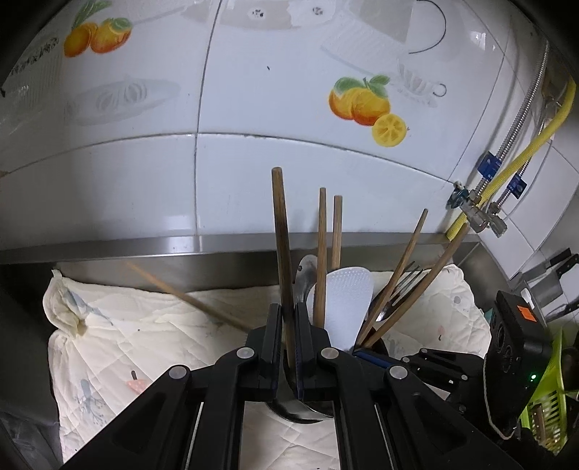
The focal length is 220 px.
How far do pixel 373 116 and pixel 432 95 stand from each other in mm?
81

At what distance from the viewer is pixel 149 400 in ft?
0.16

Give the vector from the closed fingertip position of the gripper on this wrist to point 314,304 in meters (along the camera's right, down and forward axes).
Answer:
(0.020, 0.008, 0.044)

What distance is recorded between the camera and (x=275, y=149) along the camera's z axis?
176mm

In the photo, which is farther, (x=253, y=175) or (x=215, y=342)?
(x=215, y=342)

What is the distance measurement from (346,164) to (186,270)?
19.6 centimetres

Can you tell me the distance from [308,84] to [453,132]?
20.4 cm

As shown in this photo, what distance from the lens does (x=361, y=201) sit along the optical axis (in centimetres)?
25.2

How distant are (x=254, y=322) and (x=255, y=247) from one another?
116 mm

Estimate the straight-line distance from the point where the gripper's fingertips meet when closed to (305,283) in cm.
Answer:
6.0

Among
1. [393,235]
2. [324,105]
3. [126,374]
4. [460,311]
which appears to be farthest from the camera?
[460,311]

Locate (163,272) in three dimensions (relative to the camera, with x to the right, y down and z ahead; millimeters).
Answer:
(-133, 23, 207)

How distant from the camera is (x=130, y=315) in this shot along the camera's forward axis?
8.68 inches

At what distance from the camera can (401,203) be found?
10.85 inches

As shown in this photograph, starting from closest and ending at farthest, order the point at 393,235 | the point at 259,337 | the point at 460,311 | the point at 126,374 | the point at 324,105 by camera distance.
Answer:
the point at 259,337
the point at 324,105
the point at 126,374
the point at 393,235
the point at 460,311

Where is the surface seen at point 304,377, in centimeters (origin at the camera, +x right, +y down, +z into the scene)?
(0.5, 4.6, 7.1)

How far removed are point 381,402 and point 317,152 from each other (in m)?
0.19

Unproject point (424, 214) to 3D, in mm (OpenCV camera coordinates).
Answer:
(121, -33, 173)

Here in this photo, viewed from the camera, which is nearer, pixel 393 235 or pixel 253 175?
pixel 253 175

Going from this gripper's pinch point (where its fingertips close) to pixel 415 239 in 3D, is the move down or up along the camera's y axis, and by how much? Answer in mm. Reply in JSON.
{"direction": "up", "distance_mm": 45}

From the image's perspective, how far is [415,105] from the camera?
0.16m

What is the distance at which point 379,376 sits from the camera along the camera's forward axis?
69 mm

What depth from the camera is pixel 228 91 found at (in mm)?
126

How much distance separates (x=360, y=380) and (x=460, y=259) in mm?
603

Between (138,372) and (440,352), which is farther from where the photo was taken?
(138,372)

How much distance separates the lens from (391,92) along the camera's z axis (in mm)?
150

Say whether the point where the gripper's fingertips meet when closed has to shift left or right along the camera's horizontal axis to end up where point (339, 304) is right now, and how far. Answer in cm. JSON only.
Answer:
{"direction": "right", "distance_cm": 4.3}
